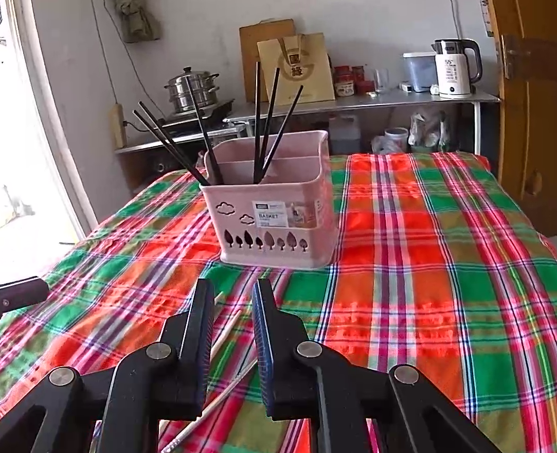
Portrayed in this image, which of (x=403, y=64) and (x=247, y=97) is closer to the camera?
(x=403, y=64)

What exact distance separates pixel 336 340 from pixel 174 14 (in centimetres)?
192.9

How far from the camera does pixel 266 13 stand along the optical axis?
1429mm

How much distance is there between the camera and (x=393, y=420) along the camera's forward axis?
6.2cm

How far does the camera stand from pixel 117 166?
150.2cm

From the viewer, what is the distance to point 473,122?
110.8cm

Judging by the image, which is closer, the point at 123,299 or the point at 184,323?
the point at 184,323

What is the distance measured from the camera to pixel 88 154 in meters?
1.32

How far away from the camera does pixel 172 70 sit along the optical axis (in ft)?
5.50

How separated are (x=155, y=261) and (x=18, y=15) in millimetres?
1492

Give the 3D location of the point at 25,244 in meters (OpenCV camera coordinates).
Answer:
(-2.160, 0.189, 2.100)

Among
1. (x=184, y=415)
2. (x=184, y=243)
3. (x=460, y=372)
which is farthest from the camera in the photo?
(x=184, y=243)

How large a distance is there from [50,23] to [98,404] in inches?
65.98

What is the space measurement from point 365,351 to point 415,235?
0.631 ft

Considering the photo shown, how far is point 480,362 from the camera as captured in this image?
0.21 meters

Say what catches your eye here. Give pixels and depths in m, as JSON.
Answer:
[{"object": "pink utensil basket", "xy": [274, 220], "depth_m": 0.360}, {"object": "kettle", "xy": [456, 68], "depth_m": 0.986}]

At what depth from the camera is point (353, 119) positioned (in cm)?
150.6

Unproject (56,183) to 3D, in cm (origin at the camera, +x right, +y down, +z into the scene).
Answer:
(-108.9, -20.4, 127.5)
